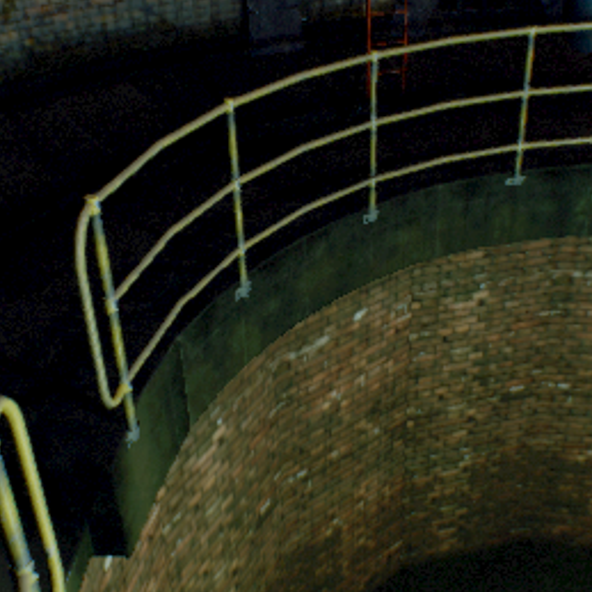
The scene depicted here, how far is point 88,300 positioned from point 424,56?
673 centimetres

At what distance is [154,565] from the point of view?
206 inches

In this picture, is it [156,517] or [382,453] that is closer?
[156,517]

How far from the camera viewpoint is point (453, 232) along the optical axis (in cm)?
637

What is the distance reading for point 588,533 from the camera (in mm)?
9103

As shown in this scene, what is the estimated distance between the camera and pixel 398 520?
8.54 m

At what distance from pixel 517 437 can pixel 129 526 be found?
18.5ft

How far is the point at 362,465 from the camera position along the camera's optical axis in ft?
25.1

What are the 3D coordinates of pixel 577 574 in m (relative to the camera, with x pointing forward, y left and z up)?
(9.49, -3.48, -3.41)

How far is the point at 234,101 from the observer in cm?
424

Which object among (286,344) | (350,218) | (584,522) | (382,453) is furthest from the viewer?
(584,522)

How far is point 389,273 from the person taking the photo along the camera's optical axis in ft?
20.4

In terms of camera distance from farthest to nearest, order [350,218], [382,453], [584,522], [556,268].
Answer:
[584,522] → [382,453] → [556,268] → [350,218]

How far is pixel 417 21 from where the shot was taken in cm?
871

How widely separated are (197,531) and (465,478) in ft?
12.5

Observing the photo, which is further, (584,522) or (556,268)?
(584,522)

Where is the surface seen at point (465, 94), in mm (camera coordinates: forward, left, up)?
(7931, -1863, 2243)

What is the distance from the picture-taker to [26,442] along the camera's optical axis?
2.24 metres

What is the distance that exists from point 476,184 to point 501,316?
1744 mm

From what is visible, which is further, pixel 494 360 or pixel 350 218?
pixel 494 360

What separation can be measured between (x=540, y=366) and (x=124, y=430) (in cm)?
540

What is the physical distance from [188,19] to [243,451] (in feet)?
15.4

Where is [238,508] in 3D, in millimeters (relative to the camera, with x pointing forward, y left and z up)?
(6286, 482, -1744)
